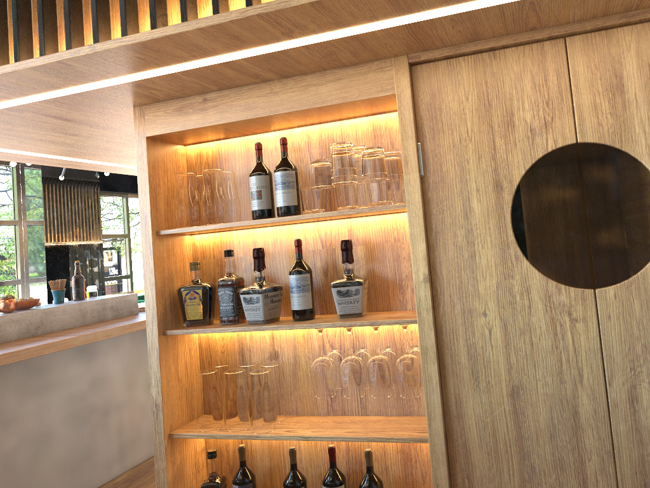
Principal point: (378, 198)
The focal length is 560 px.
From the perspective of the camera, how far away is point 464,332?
1.79 metres

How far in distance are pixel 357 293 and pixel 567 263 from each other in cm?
72

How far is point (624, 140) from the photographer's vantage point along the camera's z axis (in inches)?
65.9

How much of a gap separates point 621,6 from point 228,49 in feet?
3.75

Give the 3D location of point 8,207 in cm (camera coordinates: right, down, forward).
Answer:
(-508, 12, 773)

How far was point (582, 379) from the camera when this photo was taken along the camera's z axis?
1683mm

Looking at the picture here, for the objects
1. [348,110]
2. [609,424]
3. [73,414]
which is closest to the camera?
[609,424]

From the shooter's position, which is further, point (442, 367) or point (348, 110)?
point (348, 110)

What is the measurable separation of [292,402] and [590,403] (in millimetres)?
1114

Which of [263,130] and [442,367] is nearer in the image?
[442,367]

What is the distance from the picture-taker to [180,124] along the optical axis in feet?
6.97

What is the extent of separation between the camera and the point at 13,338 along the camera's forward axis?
3204mm

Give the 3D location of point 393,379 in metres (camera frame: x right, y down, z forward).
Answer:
(0.05, 0.64, 2.00)

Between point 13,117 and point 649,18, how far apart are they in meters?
2.27

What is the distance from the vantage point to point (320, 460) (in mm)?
2151

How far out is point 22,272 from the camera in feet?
25.5

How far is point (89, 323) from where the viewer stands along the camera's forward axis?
373 cm

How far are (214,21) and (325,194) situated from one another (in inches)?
34.4

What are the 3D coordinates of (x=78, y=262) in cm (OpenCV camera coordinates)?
(-210, 45, 394)

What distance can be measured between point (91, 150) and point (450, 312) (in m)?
2.16

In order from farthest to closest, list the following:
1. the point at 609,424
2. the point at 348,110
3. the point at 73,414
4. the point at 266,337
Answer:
the point at 73,414, the point at 266,337, the point at 348,110, the point at 609,424

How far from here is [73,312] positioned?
3.61 metres

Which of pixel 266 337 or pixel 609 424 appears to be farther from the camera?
pixel 266 337
